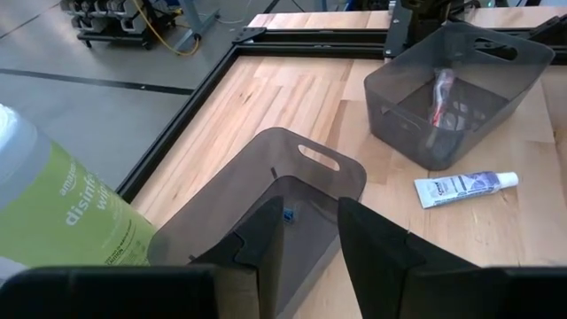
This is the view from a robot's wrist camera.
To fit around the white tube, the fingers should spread 26 mm.
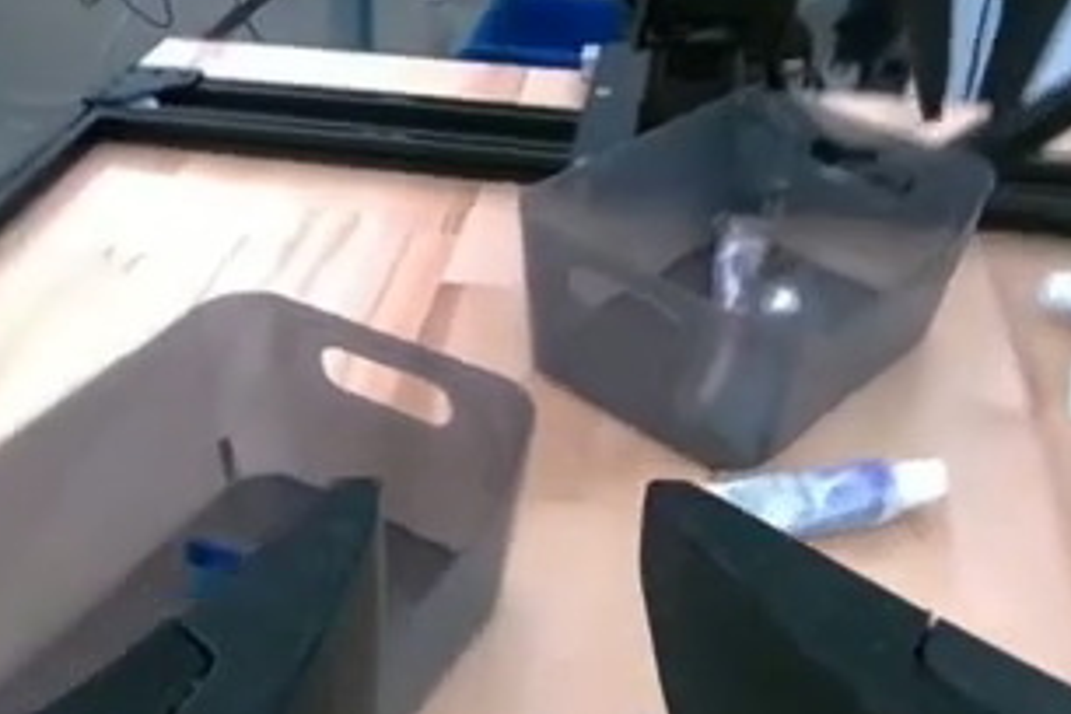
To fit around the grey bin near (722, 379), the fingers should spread 180 mm.
